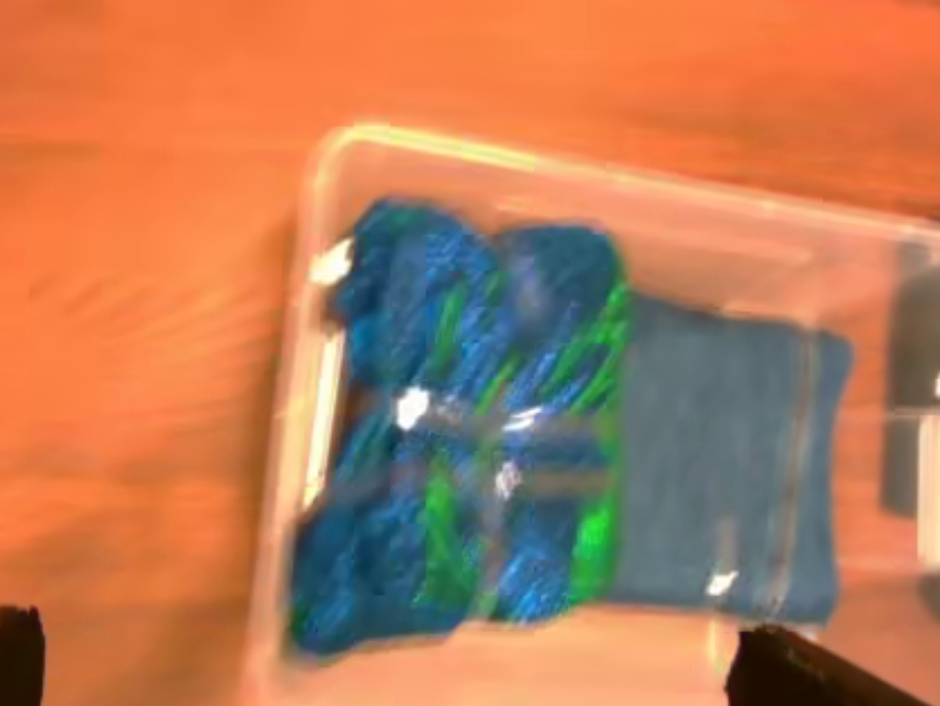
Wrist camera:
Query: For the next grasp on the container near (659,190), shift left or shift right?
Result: right
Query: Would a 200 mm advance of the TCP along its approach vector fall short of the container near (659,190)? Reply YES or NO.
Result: YES.
